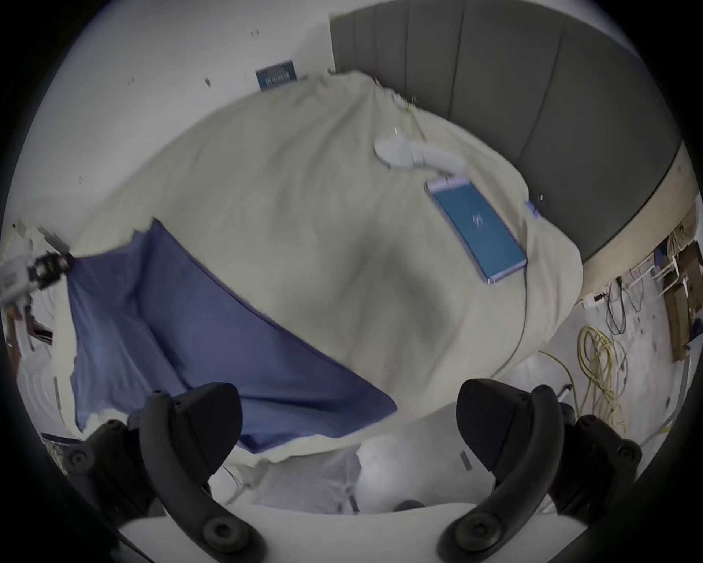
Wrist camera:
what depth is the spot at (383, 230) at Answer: The depth is 226 millimetres.
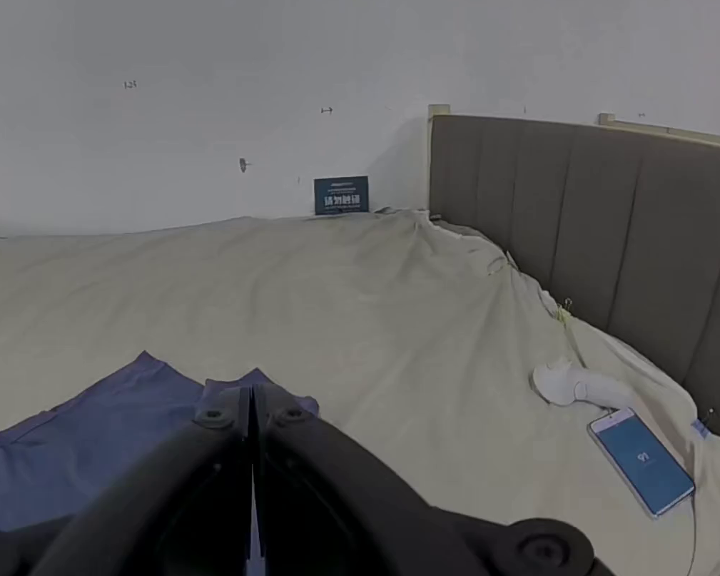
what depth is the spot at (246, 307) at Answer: The depth is 685 millimetres.
